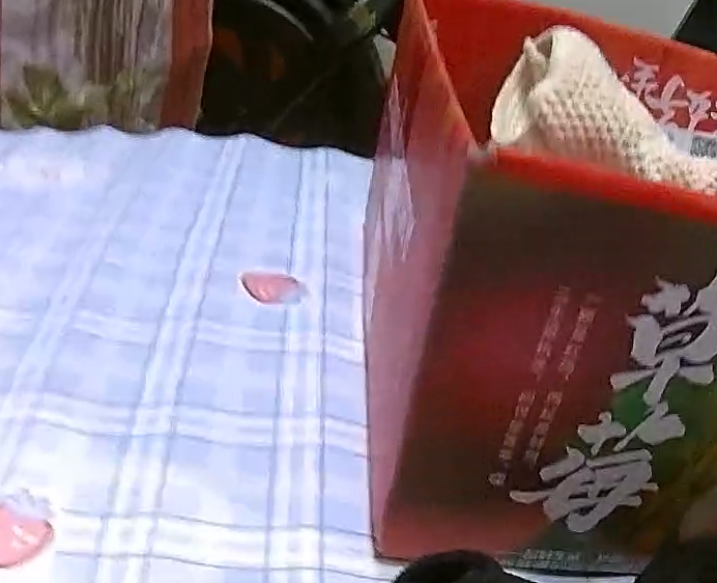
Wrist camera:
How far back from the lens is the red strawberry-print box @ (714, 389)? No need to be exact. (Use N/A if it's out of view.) 179 mm
